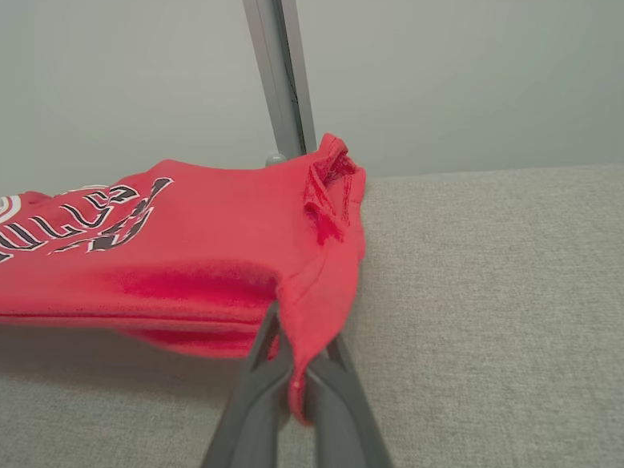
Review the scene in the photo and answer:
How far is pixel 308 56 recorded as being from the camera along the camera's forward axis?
0.562 m

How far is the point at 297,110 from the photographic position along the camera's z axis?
0.628 m

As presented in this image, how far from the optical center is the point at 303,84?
1.924 feet

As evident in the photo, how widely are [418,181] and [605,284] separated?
0.142 m

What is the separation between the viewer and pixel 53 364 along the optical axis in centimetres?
19.7

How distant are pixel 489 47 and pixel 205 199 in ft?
1.431

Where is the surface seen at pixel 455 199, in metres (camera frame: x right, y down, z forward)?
(0.098, -0.023, 0.280)

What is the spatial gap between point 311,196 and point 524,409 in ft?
0.567

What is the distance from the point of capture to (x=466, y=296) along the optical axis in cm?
20.2

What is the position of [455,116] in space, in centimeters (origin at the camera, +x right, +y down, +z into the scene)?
(20.0, -16.4, 58.3)

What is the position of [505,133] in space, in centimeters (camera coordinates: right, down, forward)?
(27.1, -14.1, 58.6)

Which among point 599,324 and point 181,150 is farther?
point 181,150

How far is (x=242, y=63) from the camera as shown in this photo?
58.0 centimetres

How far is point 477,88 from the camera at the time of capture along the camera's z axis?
0.555m

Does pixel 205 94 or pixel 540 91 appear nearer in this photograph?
pixel 540 91

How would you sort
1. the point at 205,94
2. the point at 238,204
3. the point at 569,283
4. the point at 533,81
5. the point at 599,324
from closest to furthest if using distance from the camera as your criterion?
the point at 599,324 < the point at 569,283 < the point at 238,204 < the point at 533,81 < the point at 205,94

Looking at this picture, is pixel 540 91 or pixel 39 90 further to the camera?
pixel 39 90

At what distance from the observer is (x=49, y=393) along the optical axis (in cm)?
18.3

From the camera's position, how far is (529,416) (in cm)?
14.9

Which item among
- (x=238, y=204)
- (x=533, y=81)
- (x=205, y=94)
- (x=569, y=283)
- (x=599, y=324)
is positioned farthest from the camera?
(x=205, y=94)

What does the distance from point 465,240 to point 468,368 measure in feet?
0.302

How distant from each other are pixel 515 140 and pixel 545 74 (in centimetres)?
9.1

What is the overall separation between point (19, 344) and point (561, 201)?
13.50 inches
